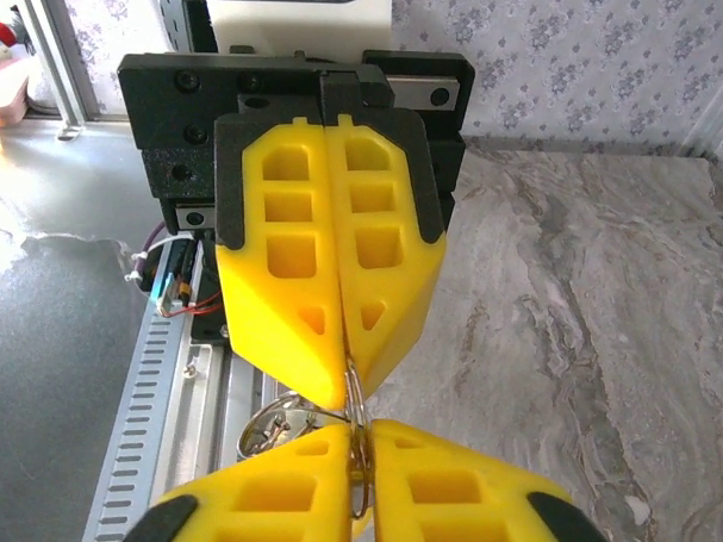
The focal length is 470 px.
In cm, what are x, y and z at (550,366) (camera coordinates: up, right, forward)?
(-9.4, 18.7, 46.1)

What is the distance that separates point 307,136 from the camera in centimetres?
11.1

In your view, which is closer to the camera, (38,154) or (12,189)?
(12,189)

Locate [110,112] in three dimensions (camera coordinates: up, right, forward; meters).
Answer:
(0.236, -0.374, 0.682)

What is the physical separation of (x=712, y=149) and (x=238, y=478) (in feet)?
3.285

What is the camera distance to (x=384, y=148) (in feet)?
0.371

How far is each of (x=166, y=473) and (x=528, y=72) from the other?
0.703 meters

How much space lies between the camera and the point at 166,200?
0.152 metres

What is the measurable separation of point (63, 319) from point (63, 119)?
368mm

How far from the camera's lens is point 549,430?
41.3 centimetres

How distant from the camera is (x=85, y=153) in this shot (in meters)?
0.615

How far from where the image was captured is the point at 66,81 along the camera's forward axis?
0.619m

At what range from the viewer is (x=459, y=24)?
0.641 metres

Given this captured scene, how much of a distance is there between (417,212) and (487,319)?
0.410 metres

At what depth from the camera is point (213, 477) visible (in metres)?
0.070

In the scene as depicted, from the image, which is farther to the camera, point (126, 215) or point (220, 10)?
point (126, 215)

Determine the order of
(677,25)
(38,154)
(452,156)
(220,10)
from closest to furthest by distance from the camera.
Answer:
(220,10)
(452,156)
(38,154)
(677,25)

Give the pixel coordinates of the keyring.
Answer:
(356, 393)
